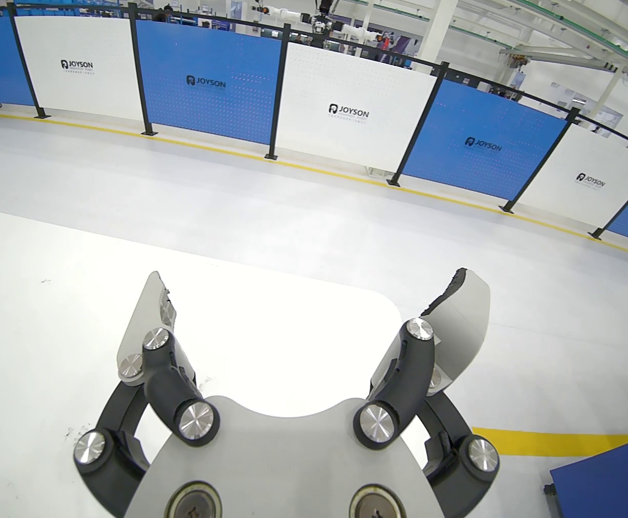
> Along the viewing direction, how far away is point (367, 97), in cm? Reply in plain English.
The camera is separated from point (367, 97) by 232.1 centimeters.
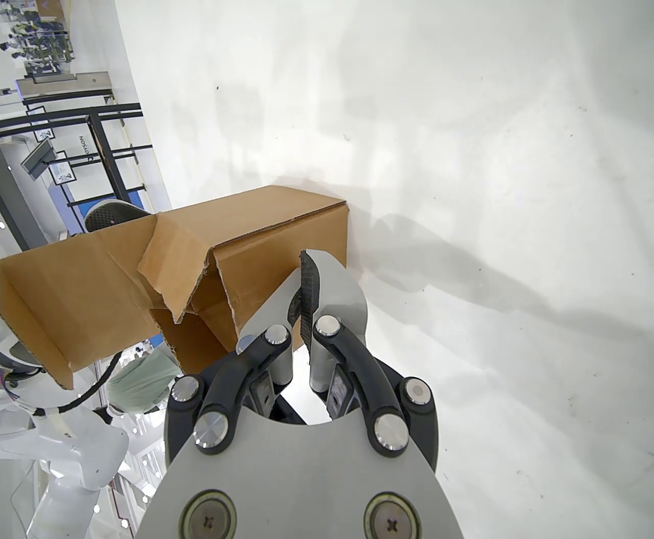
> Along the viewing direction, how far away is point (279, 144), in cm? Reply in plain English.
The camera is separated from point (279, 144) by 16.0 centimeters.
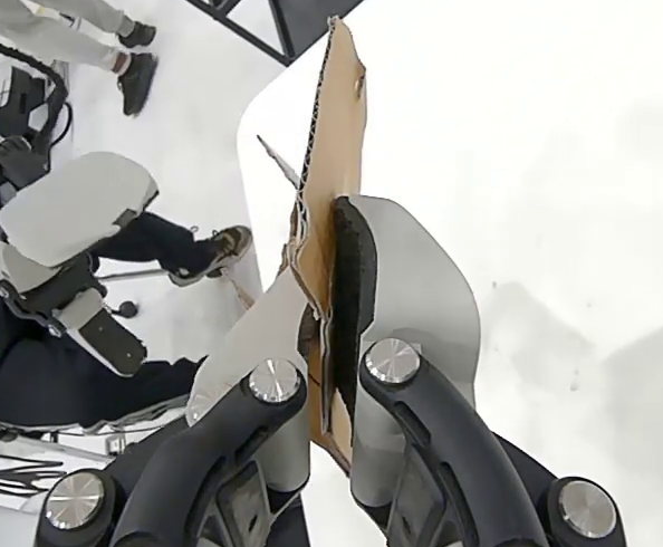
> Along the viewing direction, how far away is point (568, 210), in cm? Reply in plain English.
The camera is separated from point (568, 210) by 34.7 centimeters.
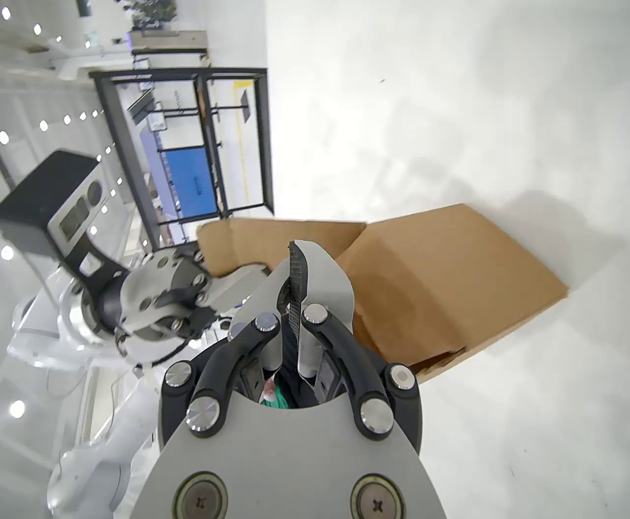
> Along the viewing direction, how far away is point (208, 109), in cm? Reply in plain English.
The camera is separated from point (208, 109) by 101.8 centimeters.
